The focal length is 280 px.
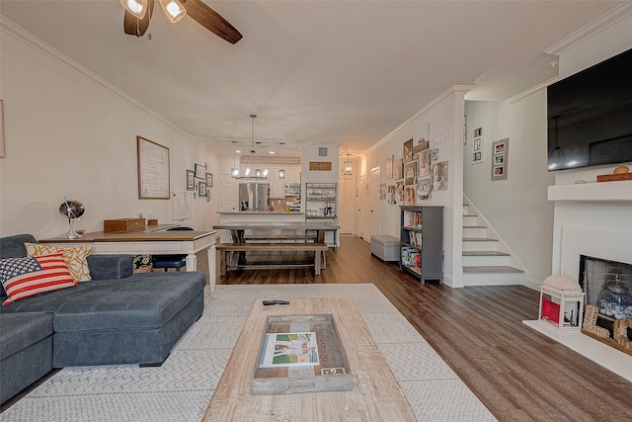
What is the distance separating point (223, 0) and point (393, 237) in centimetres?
491

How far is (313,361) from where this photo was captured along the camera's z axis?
1360mm

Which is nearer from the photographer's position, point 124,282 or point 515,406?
point 515,406

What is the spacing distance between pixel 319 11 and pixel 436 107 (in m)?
2.83

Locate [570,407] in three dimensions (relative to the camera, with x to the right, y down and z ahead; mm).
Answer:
(1467, 1134, 1617)

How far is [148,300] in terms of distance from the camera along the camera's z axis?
2014 mm

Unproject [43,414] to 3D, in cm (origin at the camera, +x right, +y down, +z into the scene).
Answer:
(-149, 111, 153)

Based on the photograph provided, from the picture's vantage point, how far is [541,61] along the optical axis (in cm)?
318

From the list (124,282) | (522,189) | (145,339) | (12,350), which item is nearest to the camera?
(12,350)

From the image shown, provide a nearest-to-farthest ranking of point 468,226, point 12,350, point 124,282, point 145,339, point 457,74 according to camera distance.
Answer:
point 12,350
point 145,339
point 124,282
point 457,74
point 468,226

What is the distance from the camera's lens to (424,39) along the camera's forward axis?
2.67 m

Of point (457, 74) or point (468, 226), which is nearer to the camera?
point (457, 74)

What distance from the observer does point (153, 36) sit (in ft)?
8.57

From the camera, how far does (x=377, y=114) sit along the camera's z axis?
500 cm

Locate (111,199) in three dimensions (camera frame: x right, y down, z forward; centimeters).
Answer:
(-277, -16, 379)

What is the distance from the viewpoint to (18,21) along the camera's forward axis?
2428mm

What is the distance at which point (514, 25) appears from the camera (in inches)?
96.8

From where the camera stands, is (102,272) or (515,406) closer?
(515,406)

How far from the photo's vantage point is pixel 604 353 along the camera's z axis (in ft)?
7.07

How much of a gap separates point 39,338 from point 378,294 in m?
3.15

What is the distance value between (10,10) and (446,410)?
14.1ft

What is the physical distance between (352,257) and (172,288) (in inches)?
167

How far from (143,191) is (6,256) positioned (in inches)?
99.2
